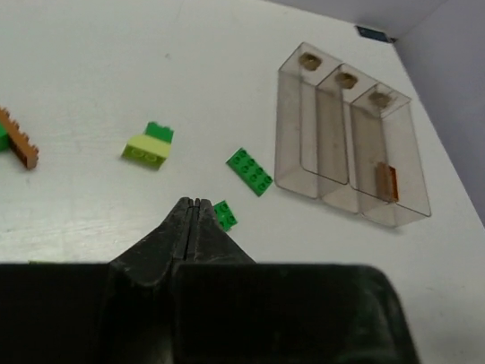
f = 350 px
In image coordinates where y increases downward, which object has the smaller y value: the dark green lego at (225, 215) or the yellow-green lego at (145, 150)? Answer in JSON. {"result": "the yellow-green lego"}
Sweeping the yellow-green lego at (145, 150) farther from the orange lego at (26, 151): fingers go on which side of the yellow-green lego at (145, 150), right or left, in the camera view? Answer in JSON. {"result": "left"}
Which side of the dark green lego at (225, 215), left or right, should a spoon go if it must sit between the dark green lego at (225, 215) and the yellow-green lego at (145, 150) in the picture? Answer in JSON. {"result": "left"}
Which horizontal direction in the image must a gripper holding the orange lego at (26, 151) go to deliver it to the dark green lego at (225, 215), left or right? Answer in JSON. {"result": "right"}
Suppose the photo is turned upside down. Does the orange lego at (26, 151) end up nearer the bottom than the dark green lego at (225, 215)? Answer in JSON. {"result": "yes"}
